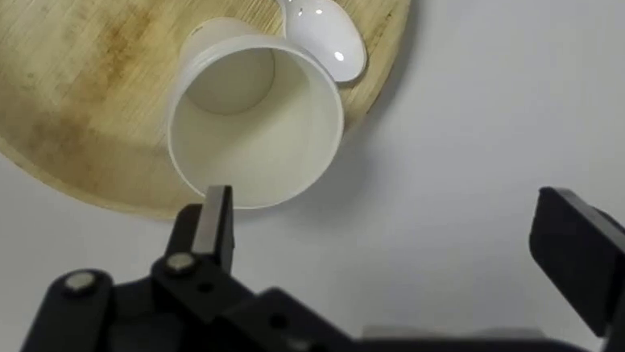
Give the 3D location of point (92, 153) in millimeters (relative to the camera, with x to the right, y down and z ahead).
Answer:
(-130, -13, 316)

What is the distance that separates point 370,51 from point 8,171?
0.786 feet

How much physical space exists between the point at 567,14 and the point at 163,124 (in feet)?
0.938

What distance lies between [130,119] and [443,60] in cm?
21.2

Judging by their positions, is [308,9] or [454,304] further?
[454,304]

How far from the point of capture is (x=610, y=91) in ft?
1.397

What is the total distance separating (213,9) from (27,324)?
26.1cm

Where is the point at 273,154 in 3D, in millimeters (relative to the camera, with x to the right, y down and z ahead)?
(-21, -12, 289)

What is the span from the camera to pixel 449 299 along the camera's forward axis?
18.60 inches

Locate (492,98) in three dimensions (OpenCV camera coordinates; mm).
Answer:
(128, -56, 404)

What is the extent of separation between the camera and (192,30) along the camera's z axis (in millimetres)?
310

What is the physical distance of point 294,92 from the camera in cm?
29.5

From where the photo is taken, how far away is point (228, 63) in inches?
12.15

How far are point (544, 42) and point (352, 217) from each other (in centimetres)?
18.4

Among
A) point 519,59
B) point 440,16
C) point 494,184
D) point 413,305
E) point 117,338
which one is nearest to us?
point 117,338

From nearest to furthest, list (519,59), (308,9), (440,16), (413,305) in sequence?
(308,9) → (440,16) → (519,59) → (413,305)

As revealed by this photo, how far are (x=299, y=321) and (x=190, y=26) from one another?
25.3 cm

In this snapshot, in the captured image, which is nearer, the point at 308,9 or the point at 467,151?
the point at 308,9

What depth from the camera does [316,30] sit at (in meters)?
0.316

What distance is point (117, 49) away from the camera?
0.302 m

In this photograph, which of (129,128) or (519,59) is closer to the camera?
(129,128)

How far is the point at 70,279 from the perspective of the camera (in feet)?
0.349

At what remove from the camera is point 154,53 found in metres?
0.310
